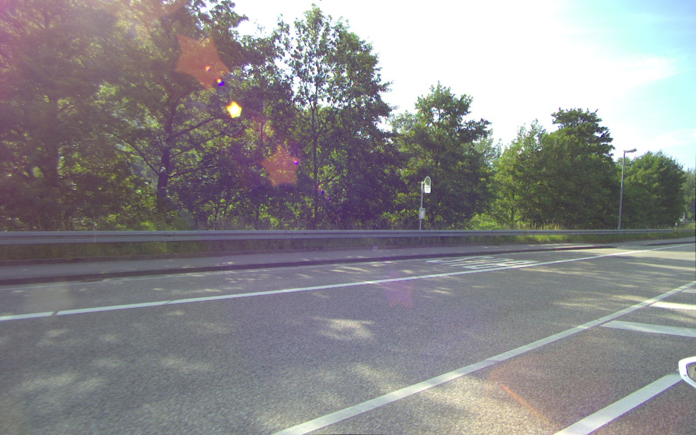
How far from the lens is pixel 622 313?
606 cm

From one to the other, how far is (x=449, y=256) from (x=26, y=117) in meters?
15.0

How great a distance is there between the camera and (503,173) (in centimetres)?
2810

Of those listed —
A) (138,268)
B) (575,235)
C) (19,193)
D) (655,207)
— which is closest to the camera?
(138,268)

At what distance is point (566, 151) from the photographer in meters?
27.8

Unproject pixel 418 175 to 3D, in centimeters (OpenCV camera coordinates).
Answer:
(385, -246, 2036)

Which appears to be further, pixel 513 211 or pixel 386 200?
pixel 513 211

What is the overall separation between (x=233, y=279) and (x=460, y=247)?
11533mm

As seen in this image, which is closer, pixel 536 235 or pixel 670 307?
pixel 670 307

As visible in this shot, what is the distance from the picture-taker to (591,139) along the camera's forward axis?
115 feet

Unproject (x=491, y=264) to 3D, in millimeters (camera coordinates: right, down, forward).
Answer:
(4889, 1485, 12372)

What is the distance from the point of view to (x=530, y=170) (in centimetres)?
2878

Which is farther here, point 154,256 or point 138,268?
point 154,256

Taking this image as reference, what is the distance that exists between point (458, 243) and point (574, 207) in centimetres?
1473

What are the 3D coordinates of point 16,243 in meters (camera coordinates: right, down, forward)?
(-8.51, 0.58, 9.10)

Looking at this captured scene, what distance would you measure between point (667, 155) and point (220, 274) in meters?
62.3

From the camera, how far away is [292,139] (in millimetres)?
18660

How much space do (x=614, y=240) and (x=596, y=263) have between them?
17.2 meters

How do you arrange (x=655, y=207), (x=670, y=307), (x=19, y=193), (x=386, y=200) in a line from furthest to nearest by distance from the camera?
(x=655, y=207) → (x=386, y=200) → (x=19, y=193) → (x=670, y=307)

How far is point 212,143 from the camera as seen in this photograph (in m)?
19.6

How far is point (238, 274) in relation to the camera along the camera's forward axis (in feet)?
30.9

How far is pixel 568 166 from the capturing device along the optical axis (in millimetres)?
26497

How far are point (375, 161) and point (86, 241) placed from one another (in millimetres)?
15686
